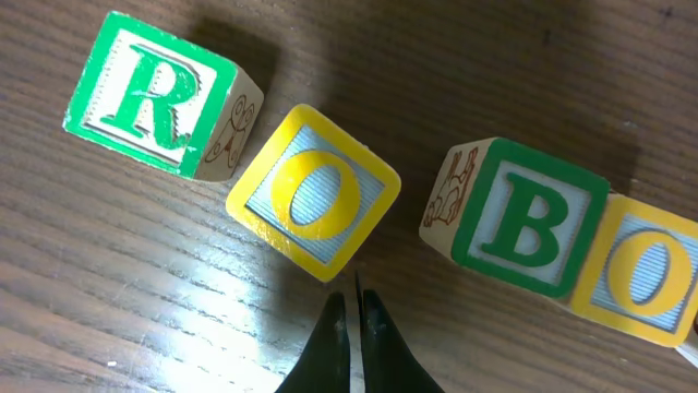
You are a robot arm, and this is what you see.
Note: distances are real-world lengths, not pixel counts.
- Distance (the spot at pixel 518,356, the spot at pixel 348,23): 0.117 m
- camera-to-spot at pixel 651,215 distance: 0.081 m
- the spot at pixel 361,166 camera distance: 0.078 m
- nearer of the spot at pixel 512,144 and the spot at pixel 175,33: the spot at pixel 512,144
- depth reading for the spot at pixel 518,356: 0.113 m
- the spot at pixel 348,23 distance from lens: 0.105 m
